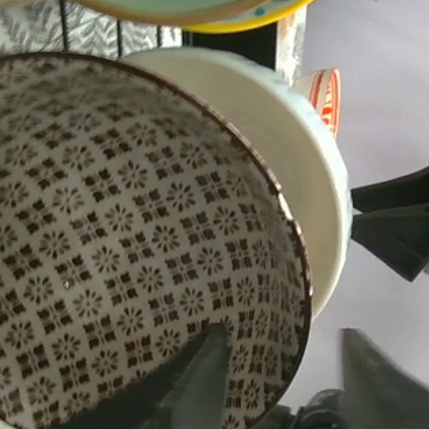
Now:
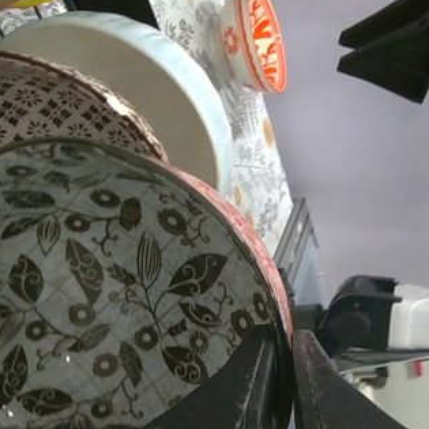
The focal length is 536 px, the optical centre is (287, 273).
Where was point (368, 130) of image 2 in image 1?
hidden
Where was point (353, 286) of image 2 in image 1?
[336, 403]
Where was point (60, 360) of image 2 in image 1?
out of view
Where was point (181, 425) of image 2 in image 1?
on the gripper
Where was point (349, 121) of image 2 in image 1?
hidden
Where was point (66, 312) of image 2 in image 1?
out of view
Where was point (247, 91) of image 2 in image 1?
hidden
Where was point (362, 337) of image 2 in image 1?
out of view
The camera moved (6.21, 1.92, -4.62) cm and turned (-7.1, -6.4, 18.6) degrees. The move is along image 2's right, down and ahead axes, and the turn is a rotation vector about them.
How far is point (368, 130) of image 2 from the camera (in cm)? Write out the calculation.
Same point in image 1: hidden, so can't triangulate
Depth ~ 76.8 cm
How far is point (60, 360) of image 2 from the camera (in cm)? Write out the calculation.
Same point in image 1: out of view, so can't triangulate
Depth ~ 16.5 cm
